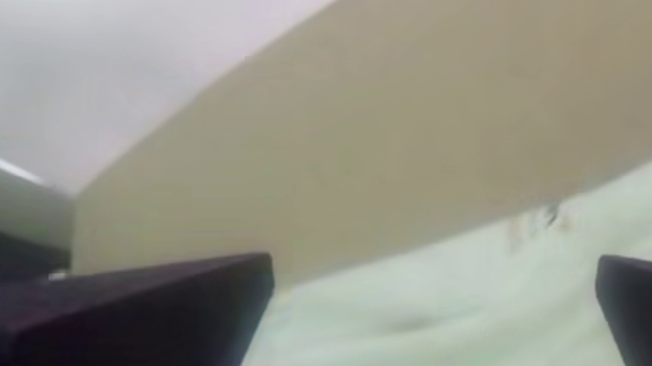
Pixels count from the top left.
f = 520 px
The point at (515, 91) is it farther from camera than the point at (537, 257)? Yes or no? Yes.
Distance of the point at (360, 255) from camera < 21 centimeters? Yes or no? No.
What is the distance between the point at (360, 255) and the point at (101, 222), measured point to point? ~48.7 centimeters
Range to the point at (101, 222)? The depth is 68.5 centimeters.
